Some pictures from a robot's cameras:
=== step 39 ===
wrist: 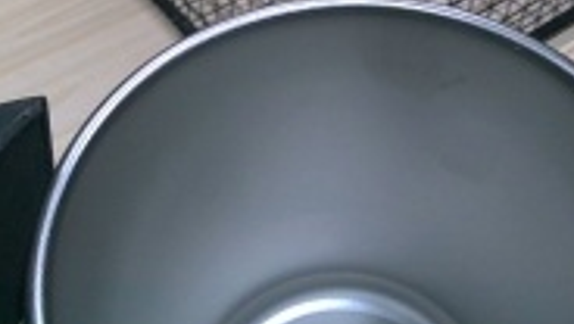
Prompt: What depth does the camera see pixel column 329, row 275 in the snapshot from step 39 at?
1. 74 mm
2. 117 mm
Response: 2.

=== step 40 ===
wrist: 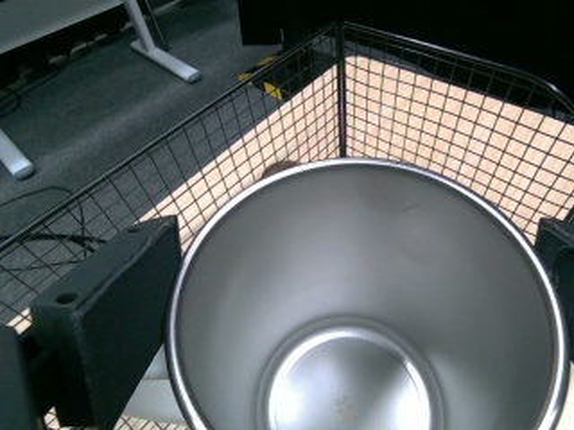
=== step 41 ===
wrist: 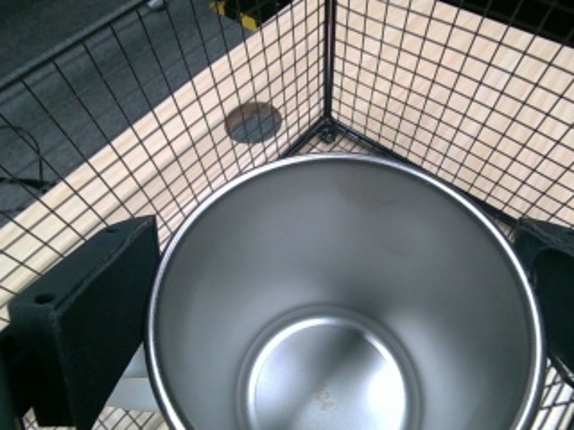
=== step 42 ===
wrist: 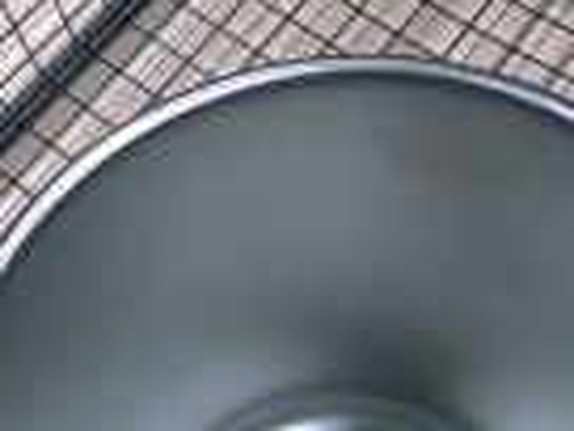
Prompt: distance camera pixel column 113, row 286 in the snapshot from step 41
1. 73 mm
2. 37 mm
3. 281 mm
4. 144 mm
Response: 1.

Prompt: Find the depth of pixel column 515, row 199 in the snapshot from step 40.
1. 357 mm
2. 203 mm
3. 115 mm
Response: 1.

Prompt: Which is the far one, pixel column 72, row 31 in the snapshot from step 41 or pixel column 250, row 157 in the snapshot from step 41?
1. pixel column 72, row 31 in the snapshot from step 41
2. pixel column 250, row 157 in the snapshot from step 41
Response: 1.

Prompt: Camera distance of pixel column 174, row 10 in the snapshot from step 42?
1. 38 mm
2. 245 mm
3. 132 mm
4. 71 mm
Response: 2.

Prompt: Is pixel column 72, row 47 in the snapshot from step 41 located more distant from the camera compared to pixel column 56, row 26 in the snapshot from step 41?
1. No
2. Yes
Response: 1.

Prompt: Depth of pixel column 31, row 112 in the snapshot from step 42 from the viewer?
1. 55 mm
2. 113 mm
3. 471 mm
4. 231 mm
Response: 4.

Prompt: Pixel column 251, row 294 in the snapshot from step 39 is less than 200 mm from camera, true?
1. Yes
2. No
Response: 1.

